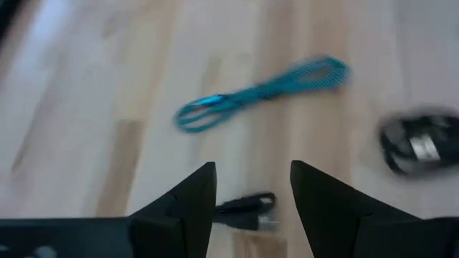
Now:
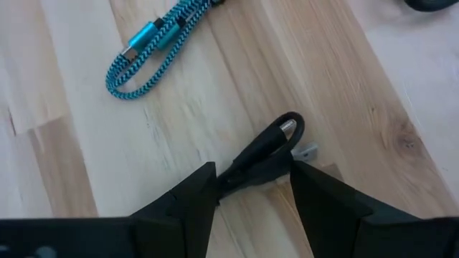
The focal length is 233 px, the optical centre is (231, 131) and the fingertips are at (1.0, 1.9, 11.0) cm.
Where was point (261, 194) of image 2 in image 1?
[229, 234]
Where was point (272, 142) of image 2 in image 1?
[248, 207]
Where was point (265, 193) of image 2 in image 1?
[232, 235]
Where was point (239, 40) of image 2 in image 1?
[271, 126]
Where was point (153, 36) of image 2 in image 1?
[217, 103]
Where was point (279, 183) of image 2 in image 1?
[245, 234]
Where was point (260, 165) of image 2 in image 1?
[237, 215]
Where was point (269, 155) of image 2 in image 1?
[245, 211]
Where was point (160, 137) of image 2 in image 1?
[192, 164]
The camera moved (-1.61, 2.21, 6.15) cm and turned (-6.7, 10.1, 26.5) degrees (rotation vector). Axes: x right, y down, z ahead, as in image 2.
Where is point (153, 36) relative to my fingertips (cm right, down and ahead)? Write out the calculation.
Match in image 1: (217, 103)
Lens distortion: small
With the camera's turn undone = (217, 103) rotated by (6.7, -10.1, -26.5) degrees = (157, 94)
Parallax in y = 94 - 36 = 58 px
Pixels from centre = 94 - 131 = -37 px
Depth = (focal length * move down - pixels from centre * move ahead) / parallax = (233 * 2.21 - (-37) * 6.15) / 58 = (514.93 - (-227.55)) / 58 = 742.48 / 58 = 12.8 cm
Right of the camera = (x - centre x) * depth / focal length = (153 - 231) * 12.8 / 233 = -4.3 cm
Down from the camera = (y - centre y) * depth / focal length = (36 - 131) * 12.8 / 233 = -5.2 cm
Offset = (right, down, depth) - fingertips = (-4.3, -5.2, 12.8) - (1.0, 1.9, 11.0) = (-5.3, -7.1, 1.8) cm
Is that point where the fingertips would close? no
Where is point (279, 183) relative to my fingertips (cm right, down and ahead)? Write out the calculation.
Match in image 1: (245, 234)
Lens distortion: small
With the camera's turn undone = (245, 234) rotated by (6.7, -10.1, -26.5) degrees = (242, 196)
Parallax in x = 242 - 279 = -37 px
Pixels from centre = 242 - 231 = 11 px
Depth = (focal length * move right - pixels from centre * move ahead) / parallax = (233 * (-1.61) - 11 * 6.15) / (-37) = (-375.13 - 67.65) / (-37) = -442.78 / (-37) = 12.0 cm
Right of the camera = (x - centre x) * depth / focal length = (279 - 231) * 12.0 / 233 = 2.5 cm
Down from the camera = (y - centre y) * depth / focal length = (183 - 131) * 12.0 / 233 = 2.7 cm
Offset = (right, down, depth) - fingertips = (2.5, 2.7, 12.0) - (1.0, 1.9, 11.0) = (1.5, 0.8, 1.0) cm
Is that point where the fingertips would close? maybe
